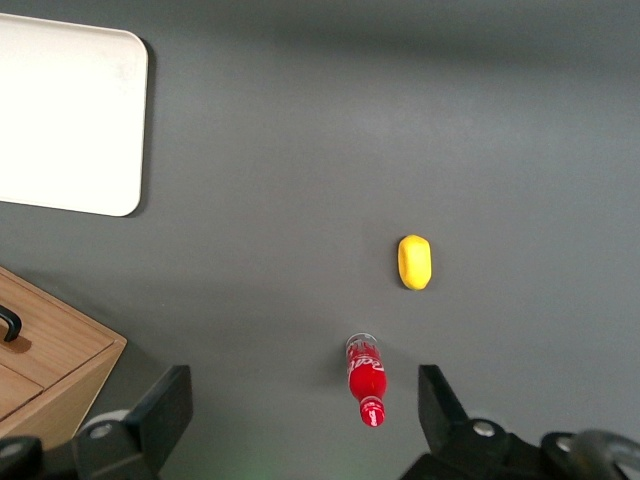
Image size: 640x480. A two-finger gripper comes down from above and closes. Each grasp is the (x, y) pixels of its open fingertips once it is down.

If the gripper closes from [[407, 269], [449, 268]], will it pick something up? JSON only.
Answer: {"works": false, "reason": "finger_hits_object"}

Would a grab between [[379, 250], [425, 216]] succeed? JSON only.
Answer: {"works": false, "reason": "slips"}

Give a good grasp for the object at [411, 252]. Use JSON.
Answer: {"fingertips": [[392, 260], [433, 260]]}

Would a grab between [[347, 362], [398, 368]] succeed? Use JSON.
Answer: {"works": false, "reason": "misses"}

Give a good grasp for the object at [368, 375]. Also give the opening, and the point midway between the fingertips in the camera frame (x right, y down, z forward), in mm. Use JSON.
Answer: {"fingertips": [[349, 401], [389, 393]], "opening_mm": 50, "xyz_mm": [54, 192, 468]}

